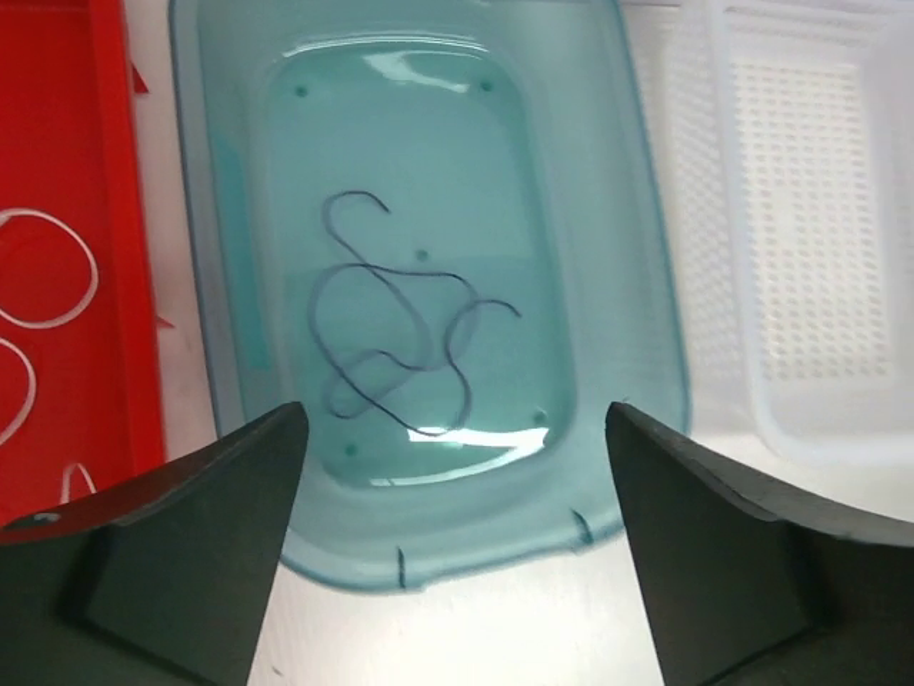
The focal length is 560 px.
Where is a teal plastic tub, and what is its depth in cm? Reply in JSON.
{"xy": [426, 227], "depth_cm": 37.7}
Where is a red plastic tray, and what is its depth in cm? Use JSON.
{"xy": [67, 150], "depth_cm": 32.8}
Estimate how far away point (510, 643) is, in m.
0.366
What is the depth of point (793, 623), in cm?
6.6
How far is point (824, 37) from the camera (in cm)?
43.8
